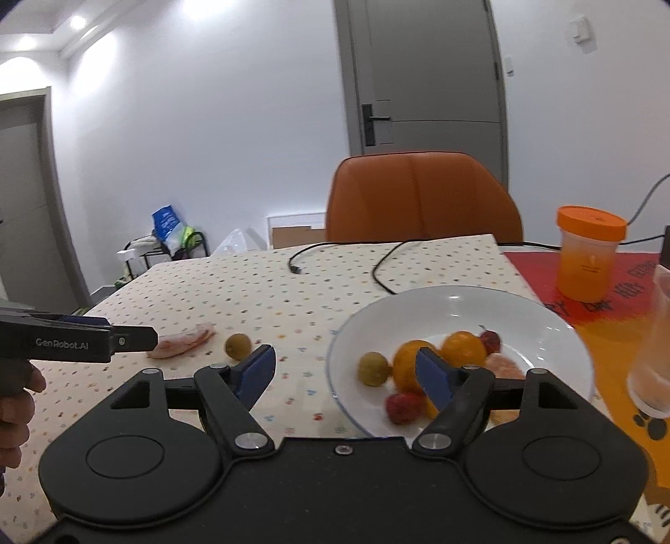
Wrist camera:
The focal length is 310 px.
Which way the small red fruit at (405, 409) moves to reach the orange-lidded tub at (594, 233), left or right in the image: right.
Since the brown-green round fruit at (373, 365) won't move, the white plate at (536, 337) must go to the left in the image to meet it.
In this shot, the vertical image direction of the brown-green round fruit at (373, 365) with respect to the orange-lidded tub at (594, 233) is down.
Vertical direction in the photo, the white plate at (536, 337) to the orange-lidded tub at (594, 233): up.
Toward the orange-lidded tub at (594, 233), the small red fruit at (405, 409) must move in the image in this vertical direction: up.
